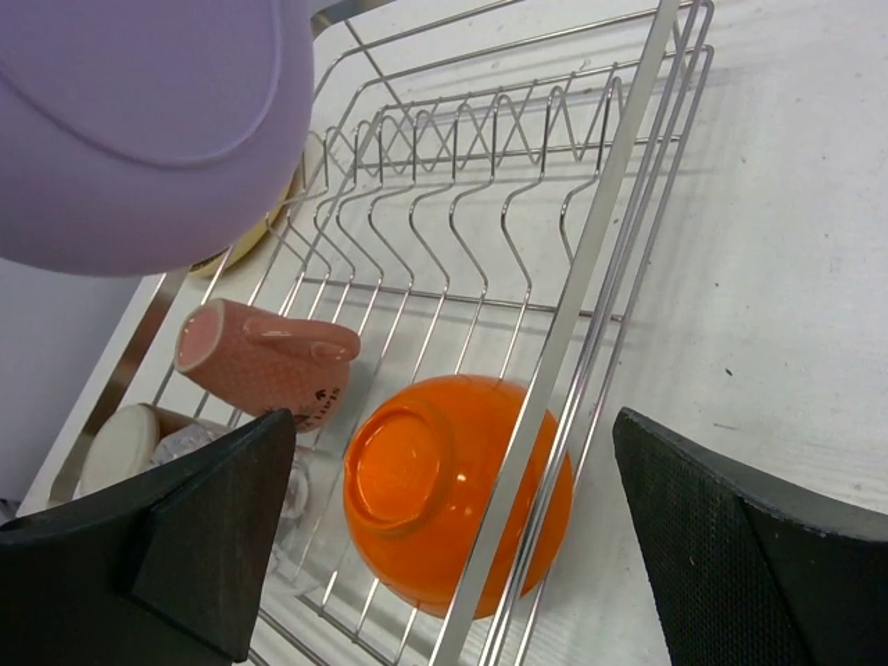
Q: Imagine someone sliding the orange bowl near [423, 461] over to the pink mug. Right or left, in the image?
A: left
Q: vertically in the picture, does the pink mug go down or up to reach the orange bowl near [423, 461]?
A: down
